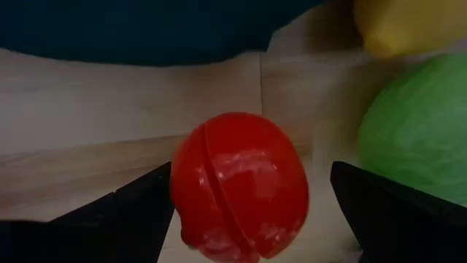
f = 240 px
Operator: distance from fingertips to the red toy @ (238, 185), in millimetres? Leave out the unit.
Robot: 41
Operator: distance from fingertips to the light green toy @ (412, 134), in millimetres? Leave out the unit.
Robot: 62
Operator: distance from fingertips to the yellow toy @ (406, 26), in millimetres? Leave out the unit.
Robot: 78
